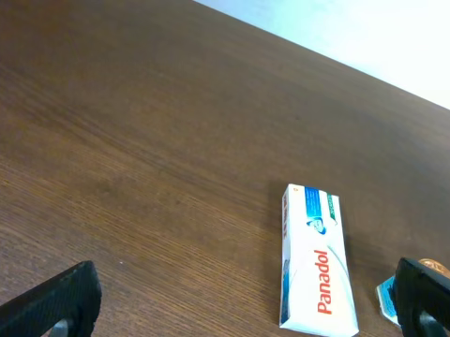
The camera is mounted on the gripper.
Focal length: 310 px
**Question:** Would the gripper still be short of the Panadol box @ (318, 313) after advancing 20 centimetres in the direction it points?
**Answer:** no

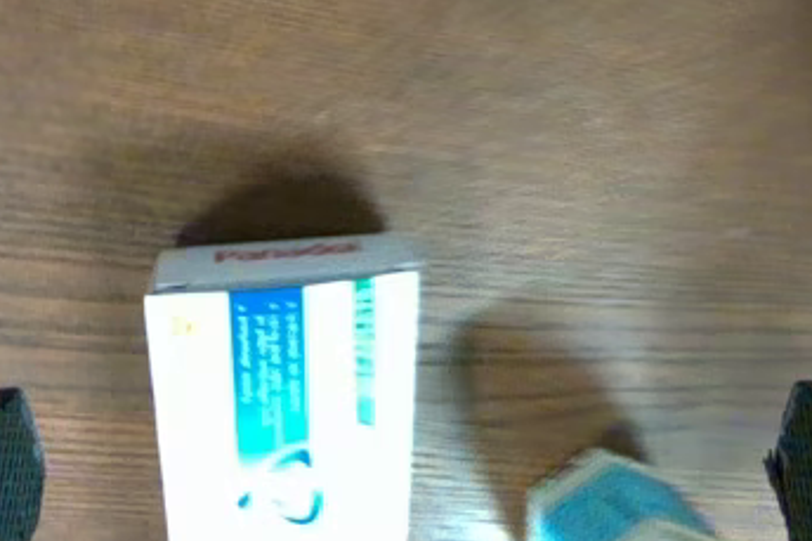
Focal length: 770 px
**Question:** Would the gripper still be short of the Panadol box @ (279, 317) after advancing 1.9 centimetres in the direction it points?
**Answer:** yes

